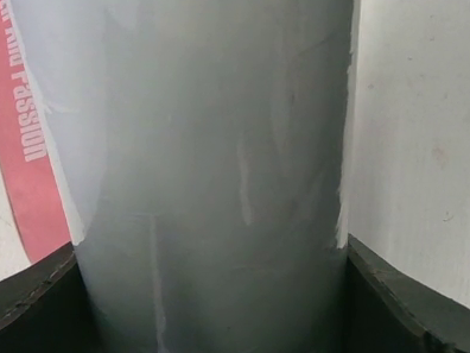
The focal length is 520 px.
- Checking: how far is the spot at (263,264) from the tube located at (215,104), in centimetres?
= 3.2
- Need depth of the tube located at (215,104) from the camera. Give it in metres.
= 0.077
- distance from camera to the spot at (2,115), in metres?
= 0.360
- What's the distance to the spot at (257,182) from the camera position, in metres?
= 0.084
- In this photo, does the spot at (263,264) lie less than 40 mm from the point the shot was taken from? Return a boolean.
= false
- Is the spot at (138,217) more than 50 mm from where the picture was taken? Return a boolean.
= true
